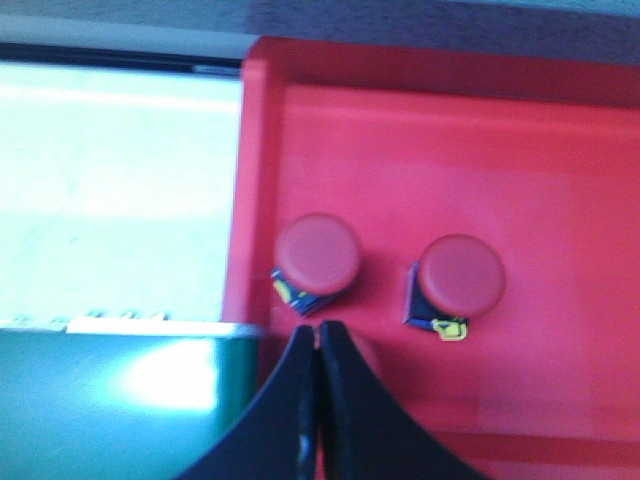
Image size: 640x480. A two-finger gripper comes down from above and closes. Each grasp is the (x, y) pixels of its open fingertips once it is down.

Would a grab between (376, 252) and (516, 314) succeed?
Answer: Yes

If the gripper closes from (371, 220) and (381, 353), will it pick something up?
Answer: No

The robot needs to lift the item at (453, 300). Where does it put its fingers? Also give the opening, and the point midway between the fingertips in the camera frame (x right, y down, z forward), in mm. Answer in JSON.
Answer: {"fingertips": [[410, 235], [481, 339]], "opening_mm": 61, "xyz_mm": [64, 29, 246]}

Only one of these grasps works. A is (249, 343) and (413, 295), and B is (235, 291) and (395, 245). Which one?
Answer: B

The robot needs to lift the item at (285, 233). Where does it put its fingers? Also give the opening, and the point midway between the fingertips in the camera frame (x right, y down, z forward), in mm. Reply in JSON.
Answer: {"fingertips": [[258, 253], [375, 281]], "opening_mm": 60, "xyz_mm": [0, 19, 246]}

